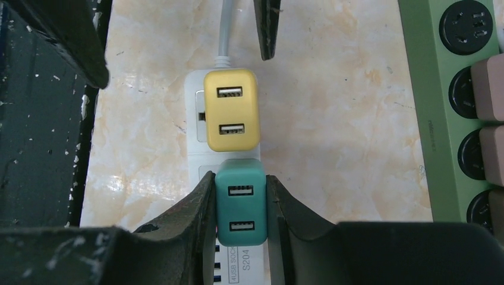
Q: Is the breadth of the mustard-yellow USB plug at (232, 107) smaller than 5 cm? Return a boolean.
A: true
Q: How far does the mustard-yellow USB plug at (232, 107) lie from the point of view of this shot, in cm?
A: 12.3
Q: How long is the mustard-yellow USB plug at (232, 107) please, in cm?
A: 3.9
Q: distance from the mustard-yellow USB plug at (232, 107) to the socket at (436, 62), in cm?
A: 15.3
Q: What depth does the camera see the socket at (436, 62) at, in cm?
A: 17.7
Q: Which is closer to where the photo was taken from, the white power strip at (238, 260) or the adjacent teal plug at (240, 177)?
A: adjacent teal plug
